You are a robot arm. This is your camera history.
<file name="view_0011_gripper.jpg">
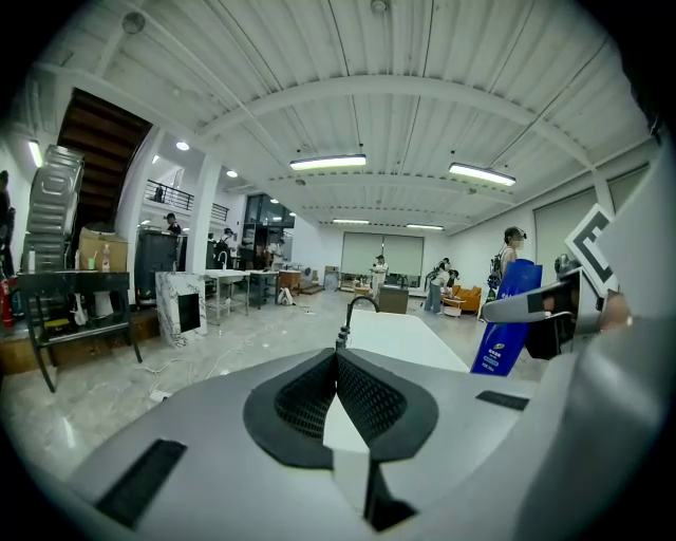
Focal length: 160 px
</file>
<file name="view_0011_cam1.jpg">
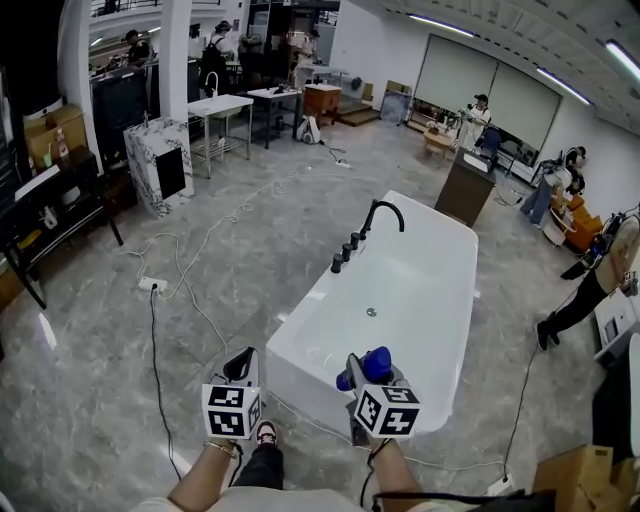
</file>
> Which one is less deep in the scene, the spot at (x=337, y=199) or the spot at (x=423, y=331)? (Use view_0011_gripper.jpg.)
spot at (x=423, y=331)
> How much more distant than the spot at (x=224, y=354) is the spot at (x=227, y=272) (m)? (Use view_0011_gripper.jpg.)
1.02
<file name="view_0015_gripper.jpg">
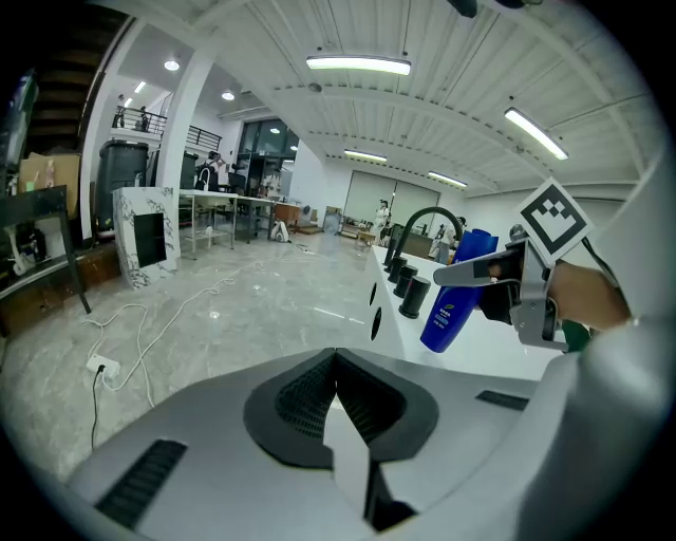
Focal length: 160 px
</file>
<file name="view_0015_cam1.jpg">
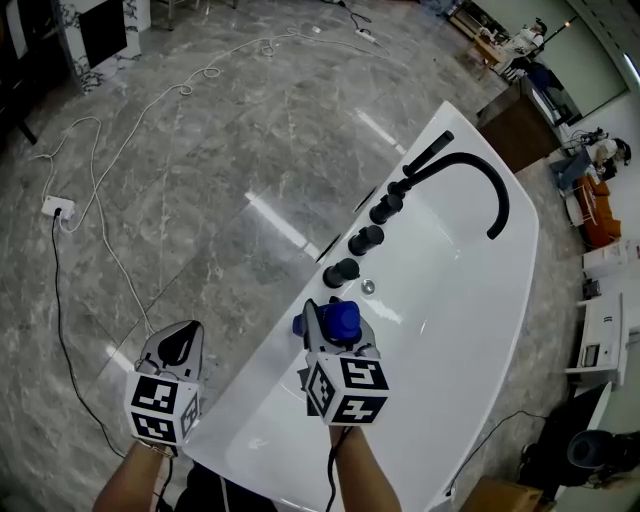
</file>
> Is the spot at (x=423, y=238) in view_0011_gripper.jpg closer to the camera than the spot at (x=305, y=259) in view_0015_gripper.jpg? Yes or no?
no
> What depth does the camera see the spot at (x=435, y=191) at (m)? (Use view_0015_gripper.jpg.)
4.33
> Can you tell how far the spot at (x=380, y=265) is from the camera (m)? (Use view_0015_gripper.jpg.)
0.68
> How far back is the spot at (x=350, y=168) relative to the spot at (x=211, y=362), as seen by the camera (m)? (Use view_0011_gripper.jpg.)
1.53
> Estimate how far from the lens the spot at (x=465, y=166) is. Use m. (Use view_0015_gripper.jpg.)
2.93
